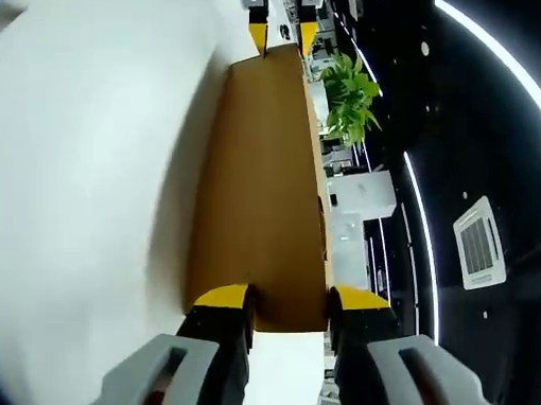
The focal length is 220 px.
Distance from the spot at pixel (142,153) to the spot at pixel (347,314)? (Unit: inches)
My estimate is 5.6 in.

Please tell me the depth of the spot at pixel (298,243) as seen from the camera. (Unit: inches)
Roughly 4.9 in from the viewpoint.

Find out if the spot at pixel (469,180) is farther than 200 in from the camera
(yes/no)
No

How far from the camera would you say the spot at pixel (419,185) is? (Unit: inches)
137.5 in, roughly.

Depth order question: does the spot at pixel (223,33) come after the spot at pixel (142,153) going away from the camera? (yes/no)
Yes

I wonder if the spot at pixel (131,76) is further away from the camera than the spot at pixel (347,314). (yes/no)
Yes

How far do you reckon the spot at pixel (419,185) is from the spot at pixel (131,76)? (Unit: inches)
Roughly 174.7 in in a straight line.

